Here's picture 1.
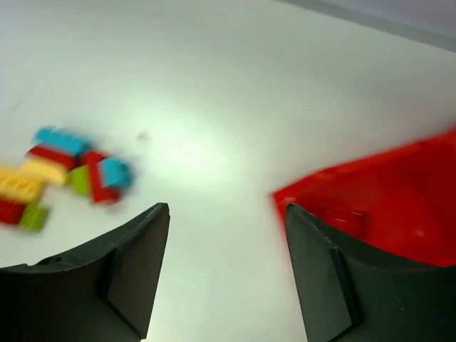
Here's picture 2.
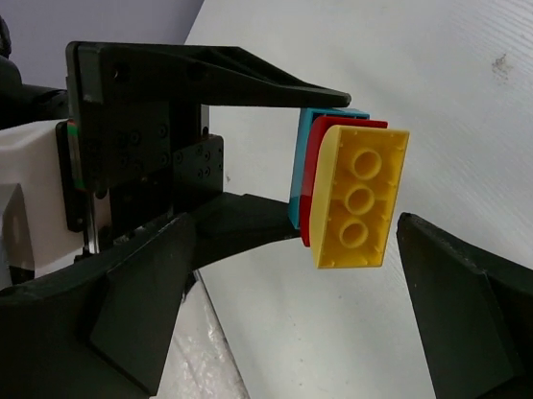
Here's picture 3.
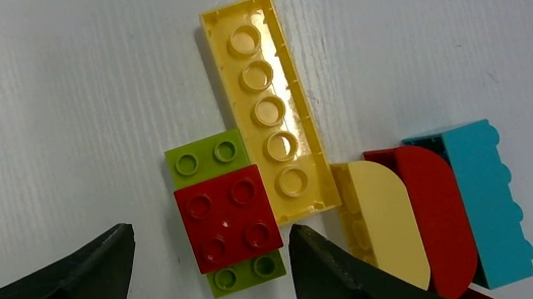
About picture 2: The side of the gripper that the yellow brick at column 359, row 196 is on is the right.
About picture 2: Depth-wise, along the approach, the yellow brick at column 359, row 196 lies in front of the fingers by 0.013 m.
